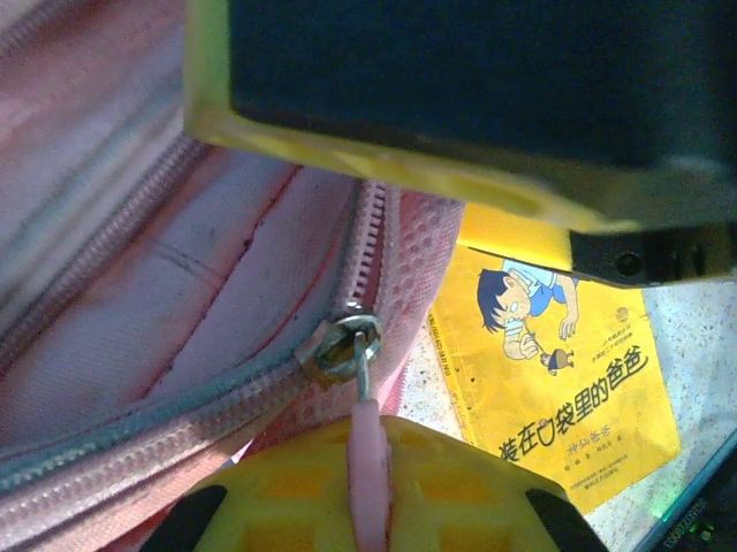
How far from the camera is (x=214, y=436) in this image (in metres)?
0.091

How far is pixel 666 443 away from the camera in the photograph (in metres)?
0.294

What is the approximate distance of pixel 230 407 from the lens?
9.1cm

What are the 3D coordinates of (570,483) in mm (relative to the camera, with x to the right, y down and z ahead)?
(122, 126, 269)

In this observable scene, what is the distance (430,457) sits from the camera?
0.234 ft

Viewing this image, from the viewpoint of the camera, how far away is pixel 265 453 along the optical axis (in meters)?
0.073

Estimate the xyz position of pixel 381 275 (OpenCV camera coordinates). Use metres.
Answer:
(0.003, 0.000, 0.099)

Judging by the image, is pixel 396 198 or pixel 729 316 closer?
pixel 396 198

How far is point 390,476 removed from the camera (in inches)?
2.59

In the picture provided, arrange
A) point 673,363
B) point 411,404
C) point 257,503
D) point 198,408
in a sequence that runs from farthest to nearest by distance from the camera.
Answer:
point 673,363, point 411,404, point 198,408, point 257,503

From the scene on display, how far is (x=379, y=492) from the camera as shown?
0.061 metres

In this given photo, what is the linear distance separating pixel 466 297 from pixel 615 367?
0.116 m

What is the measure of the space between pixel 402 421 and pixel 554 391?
21.6cm

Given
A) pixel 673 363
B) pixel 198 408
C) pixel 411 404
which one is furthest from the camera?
pixel 673 363

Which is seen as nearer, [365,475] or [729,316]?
[365,475]

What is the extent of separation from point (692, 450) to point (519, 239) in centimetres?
31.2

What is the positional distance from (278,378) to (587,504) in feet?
0.863

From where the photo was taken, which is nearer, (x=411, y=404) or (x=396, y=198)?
(x=396, y=198)

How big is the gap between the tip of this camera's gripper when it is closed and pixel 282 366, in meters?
0.025

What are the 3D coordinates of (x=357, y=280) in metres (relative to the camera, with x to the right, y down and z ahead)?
(-0.002, 0.001, 0.097)

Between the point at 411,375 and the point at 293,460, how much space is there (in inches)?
7.36

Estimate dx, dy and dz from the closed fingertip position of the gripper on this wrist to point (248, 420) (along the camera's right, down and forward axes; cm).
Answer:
(-2.6, -0.4, 0.0)

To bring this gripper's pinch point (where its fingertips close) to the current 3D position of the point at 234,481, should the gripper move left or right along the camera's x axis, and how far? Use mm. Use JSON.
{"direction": "left", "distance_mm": 21}

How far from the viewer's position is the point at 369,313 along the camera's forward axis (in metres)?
0.094

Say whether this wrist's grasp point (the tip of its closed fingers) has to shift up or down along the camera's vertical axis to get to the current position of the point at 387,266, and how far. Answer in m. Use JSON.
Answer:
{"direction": "up", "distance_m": 0.036}

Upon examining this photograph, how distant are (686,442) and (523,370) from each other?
17.0 cm

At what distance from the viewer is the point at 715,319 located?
344 millimetres
